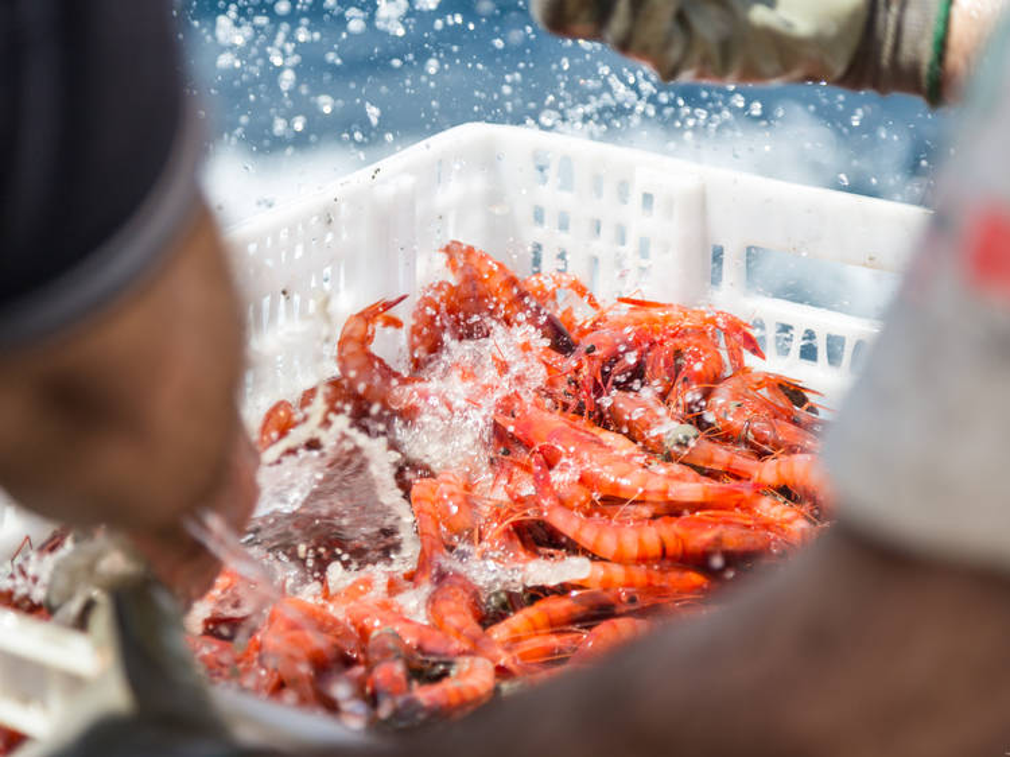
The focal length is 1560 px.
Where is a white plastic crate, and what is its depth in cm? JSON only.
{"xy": [552, 232], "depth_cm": 107.0}
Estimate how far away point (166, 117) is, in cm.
46.1
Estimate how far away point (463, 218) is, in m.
1.069
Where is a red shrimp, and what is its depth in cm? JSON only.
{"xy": [657, 531], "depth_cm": 84.0}
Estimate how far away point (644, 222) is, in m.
1.016
